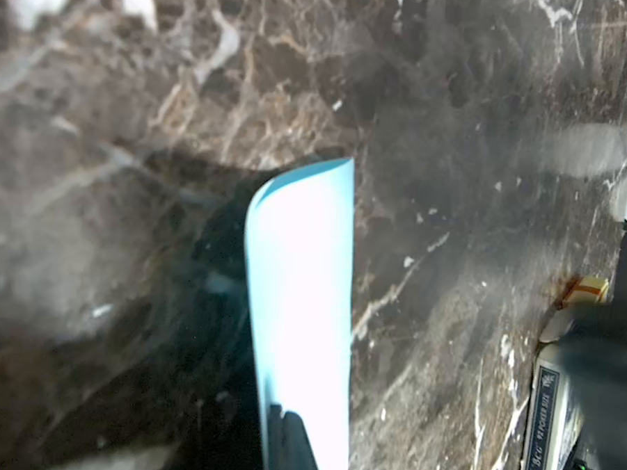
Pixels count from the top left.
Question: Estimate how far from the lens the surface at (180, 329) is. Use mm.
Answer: About 82mm.

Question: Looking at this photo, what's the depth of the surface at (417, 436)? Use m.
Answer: About 0.184m.

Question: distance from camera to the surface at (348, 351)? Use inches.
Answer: About 5.1in.

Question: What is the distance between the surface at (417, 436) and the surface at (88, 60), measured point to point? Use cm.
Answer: About 16.8cm.

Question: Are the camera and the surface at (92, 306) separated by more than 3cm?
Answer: Yep.

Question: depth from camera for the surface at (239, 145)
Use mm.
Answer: About 84mm.

